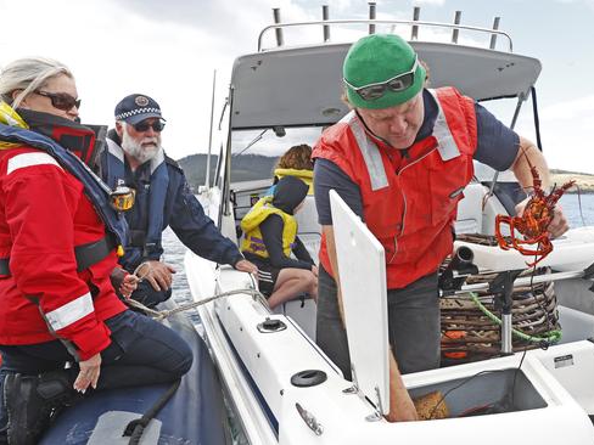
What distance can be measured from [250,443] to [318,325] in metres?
0.50

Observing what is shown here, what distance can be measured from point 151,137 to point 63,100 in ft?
3.76

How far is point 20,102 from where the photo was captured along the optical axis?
1.72 metres

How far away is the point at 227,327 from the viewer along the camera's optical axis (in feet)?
8.74

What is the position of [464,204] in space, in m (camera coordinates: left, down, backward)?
(-1.30, -0.14, -3.98)

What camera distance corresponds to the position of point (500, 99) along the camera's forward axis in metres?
3.75

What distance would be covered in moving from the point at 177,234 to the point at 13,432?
1.47 metres

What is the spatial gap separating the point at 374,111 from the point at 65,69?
1068mm

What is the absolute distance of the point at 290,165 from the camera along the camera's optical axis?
3.61m

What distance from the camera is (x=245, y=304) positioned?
98.5 inches

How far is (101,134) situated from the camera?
1.92m

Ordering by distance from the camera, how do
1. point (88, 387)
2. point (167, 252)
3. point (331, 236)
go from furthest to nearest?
point (167, 252)
point (88, 387)
point (331, 236)

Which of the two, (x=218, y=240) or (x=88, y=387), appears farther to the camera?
(x=218, y=240)

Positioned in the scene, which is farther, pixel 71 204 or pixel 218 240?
pixel 218 240

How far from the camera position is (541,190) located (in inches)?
66.3

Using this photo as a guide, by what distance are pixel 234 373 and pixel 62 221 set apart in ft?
3.70

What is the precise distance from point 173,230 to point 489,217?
8.04 feet

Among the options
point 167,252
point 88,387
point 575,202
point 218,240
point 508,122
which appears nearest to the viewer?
point 88,387

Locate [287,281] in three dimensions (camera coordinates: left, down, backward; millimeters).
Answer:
(55, 368, -3225)

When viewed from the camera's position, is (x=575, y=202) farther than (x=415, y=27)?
No

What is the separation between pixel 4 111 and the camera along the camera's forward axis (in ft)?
5.42

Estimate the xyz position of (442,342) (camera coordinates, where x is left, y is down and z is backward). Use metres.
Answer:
(-0.64, 0.53, -2.27)

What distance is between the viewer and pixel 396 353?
6.45 feet
